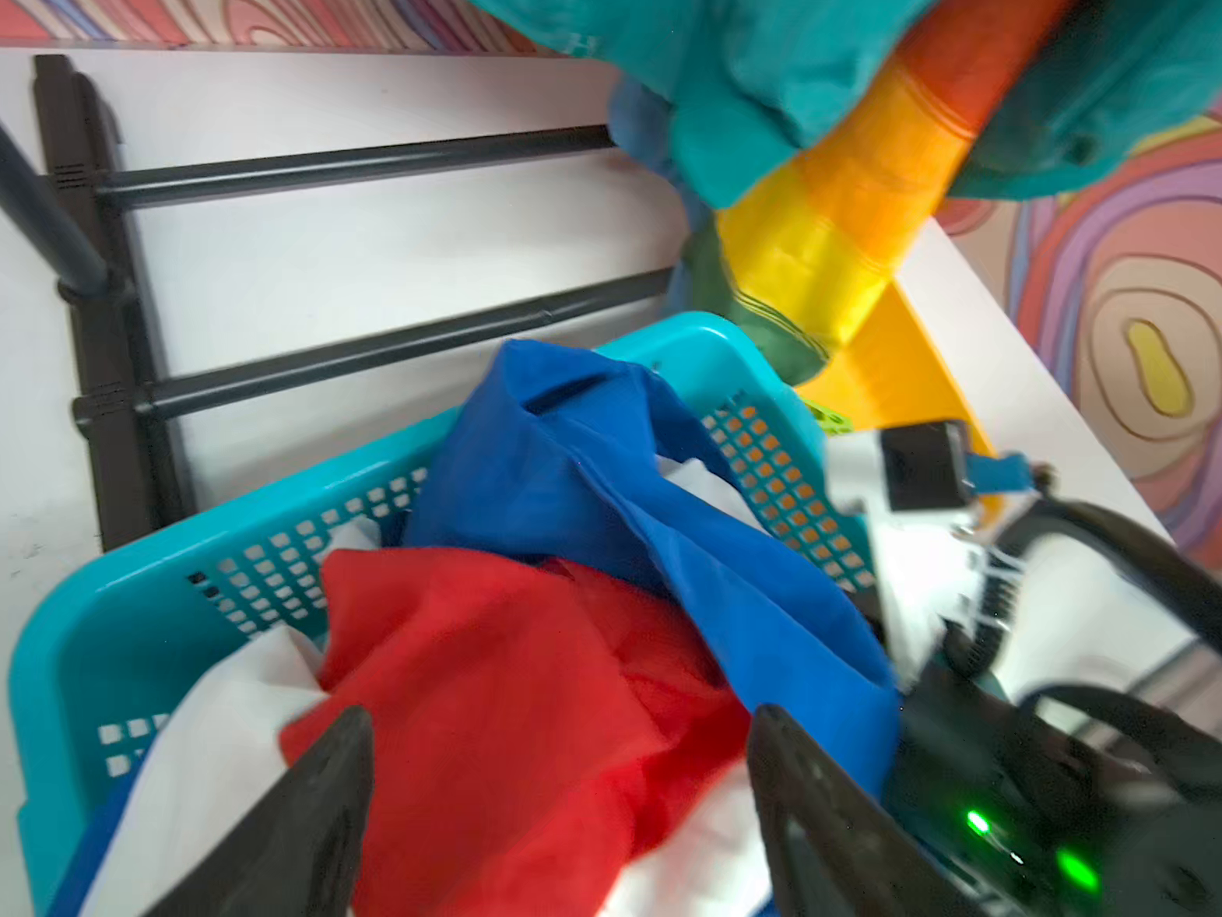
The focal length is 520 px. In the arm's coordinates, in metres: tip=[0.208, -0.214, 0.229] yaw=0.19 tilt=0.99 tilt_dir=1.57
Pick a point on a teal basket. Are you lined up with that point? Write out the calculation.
Teal basket: pixel (153, 613)
Where the gripper would land if it went straight down: (451, 742)
Offset right in the image ≈ -0.127 m
Offset up in the image ≈ 0.043 m
Image right, in the arm's axes = (cos(yaw), sin(yaw)) = (cos(0.19), sin(0.19)) = (0.982, 0.189)
Image up, in the arm's axes = (-sin(yaw), cos(yaw)) = (-0.189, 0.982)
Move = offset right × image right + offset up × image up = -0.127 × (0.982, 0.189) + 0.043 × (-0.189, 0.982) = (-0.133, 0.018) m
New position = tip + move = (0.208, -0.214) + (-0.133, 0.018) = (0.075, -0.196) m
Distance to move = √((-0.133)² + 0.018²) = 0.134 m
Lined up (within 0.02 m)? 0.134 ≥ 0.02, so no
